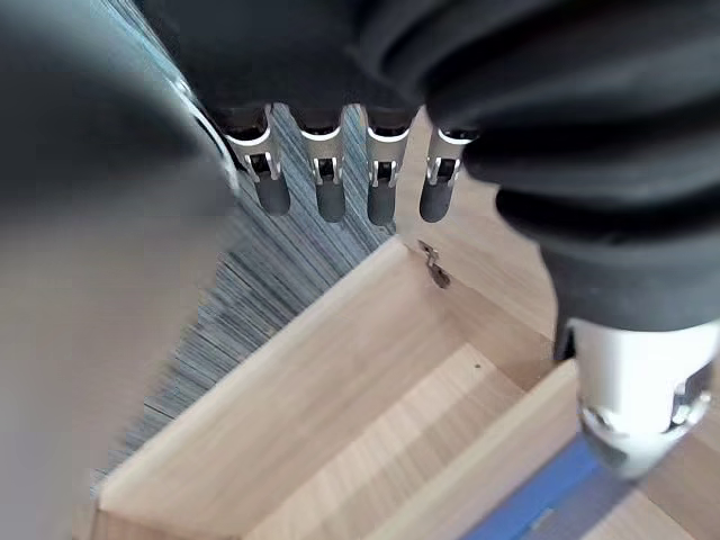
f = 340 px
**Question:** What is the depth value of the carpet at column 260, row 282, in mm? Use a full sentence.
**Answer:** The camera is separated from the carpet at column 260, row 282 by 677 mm.

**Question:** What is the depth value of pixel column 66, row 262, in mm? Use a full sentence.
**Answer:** The camera is separated from pixel column 66, row 262 by 111 mm.

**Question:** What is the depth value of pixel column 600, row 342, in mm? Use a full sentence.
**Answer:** The camera is separated from pixel column 600, row 342 by 68 mm.

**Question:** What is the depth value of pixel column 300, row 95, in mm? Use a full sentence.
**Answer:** The camera is separated from pixel column 300, row 95 by 64 mm.

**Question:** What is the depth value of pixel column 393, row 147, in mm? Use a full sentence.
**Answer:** The camera is separated from pixel column 393, row 147 by 140 mm.

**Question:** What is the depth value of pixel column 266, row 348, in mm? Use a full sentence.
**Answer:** The camera is separated from pixel column 266, row 348 by 703 mm.

